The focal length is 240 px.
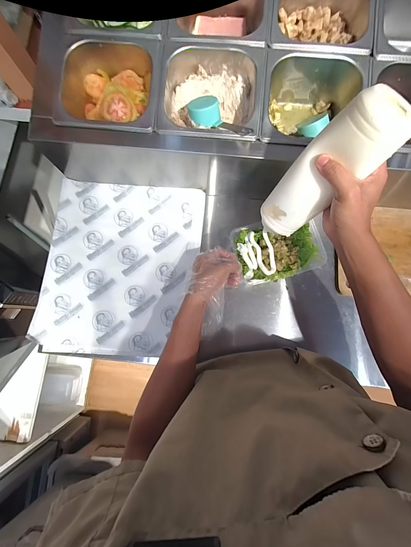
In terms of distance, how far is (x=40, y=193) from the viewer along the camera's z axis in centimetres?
95.3

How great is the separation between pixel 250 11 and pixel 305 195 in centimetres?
42.4

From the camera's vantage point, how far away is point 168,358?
366 millimetres

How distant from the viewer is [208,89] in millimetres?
458

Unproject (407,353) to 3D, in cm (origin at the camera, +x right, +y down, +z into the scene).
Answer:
(25.1, 9.9, 30.0)

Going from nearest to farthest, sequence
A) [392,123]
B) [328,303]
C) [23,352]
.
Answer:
[392,123] → [328,303] → [23,352]

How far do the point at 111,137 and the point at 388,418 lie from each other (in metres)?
0.63

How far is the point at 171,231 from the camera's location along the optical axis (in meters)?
0.53

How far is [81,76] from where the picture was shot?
1.492 feet

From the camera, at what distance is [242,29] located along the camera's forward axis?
1.596ft

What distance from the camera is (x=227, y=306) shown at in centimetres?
50.9

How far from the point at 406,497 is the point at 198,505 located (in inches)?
5.64

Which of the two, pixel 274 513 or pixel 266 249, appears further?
pixel 266 249

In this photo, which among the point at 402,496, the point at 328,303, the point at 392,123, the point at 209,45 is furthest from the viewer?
the point at 328,303

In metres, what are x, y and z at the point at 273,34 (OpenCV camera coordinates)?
(0.115, -0.405, 0.409)

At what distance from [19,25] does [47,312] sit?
2.078 ft

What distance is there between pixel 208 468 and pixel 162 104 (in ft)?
1.65

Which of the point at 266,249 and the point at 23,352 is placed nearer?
the point at 266,249

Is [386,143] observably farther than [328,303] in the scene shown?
No

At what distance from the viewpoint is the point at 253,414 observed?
26.8 centimetres

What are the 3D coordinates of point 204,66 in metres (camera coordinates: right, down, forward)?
(-0.001, -0.377, 0.441)

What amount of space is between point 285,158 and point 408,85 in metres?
0.27

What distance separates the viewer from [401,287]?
1.028 ft
